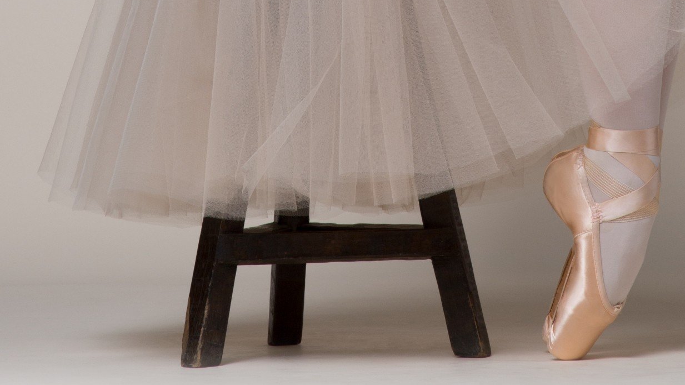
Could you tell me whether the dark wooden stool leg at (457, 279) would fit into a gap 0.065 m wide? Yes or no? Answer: yes
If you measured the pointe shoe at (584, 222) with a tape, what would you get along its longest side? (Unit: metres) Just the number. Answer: 0.27
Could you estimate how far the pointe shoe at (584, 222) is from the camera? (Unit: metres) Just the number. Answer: 1.66
